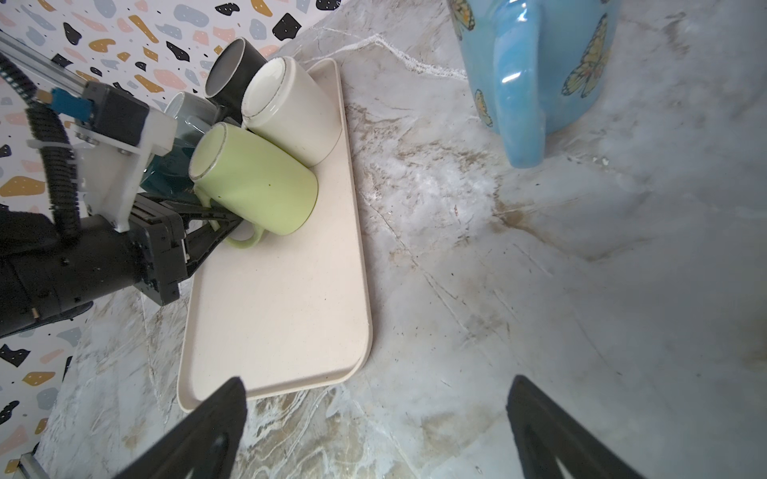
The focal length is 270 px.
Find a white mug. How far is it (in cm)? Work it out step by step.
Position in the image: (290, 111)
Edges: (274, 143), (313, 80)
Size in the image = sqrt((313 - 274)**2 + (143 - 80)**2) = 74 px
True size ~ 7.5 cm
Depth = focal length * true size / size in the image = 270 * 7.5 / 74 = 27.4 cm
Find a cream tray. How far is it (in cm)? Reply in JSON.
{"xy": [282, 315], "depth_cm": 27.9}
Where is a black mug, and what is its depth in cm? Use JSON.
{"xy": [233, 71], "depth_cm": 29.6}
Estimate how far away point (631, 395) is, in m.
0.138
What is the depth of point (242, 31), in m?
0.515
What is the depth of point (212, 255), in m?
0.386
